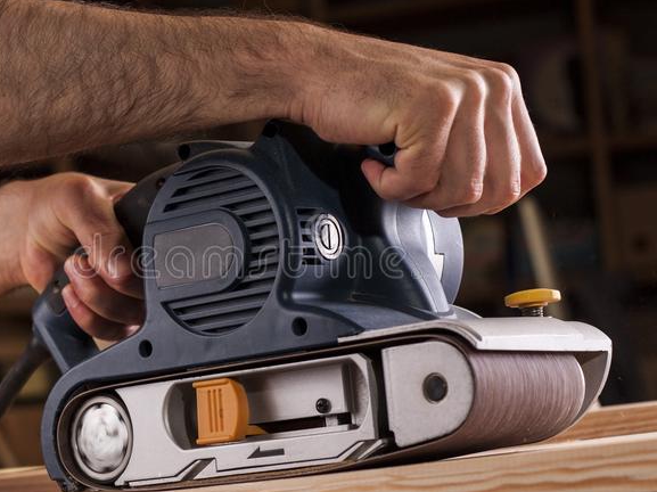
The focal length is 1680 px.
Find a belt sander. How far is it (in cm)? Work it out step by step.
Pixel: (297, 331)
Edge pixels: (38, 331), (598, 331)
Size in pixels = 598 - 38 = 560 px
Physical size ≈ 32.5 cm
Distance from the camera = focal length × physical size / size in pixels = 1680 × 32.5 / 560 = 97.5 cm
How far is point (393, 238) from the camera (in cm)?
100.4
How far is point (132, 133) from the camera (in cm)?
102.8
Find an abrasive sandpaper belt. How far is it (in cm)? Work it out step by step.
Pixel: (487, 419)
Edge pixels: (64, 433), (583, 387)
Size in pixels = √((583 - 64)² + (433 - 387)²) = 521 px
Physical size ≈ 28.2 cm
Distance from the camera = focal length × physical size / size in pixels = 1680 × 28.2 / 521 = 90.9 cm
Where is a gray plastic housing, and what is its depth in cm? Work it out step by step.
Pixel: (259, 265)
Edge pixels: (40, 337), (457, 221)
Size in pixels = √((457 - 40)² + (337 - 221)²) = 433 px
Physical size ≈ 25.5 cm
Distance from the camera = focal length × physical size / size in pixels = 1680 × 25.5 / 433 = 98.9 cm
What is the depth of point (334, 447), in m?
0.919
